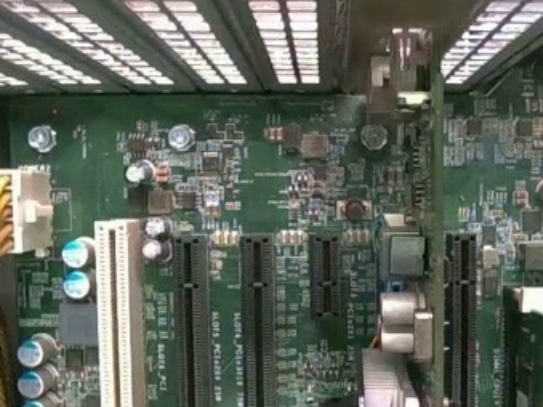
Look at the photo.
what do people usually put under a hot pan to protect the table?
A trivet
If I'm looking through this camera, how far away is the spot at pixel (18, 60)? I need it in centimeters. Reply in plain English.
15.5 cm.
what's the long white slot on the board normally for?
It's a PCI slot, used to plug expansion cards such as network or sound cards into the computer.
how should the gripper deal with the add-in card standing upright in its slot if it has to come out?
Release any screw or latch holding it, then grip it by the edges and pull it straight out of the slot without rocking it hard.
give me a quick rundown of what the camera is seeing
It's the inside of a computer case, looking at a green circuit board with one white slot and several black ones. Vented metal slot covers run along the top, and a card stands upright toward the right. There's a white connector with yellow and black wires at the left edge and some round capacitors nearby.
the spot at pixel (446, 64) vs the spot at pixel (144, 191), which is further away
Reply in plain English.
Looks like the spot at pixel (144, 191).
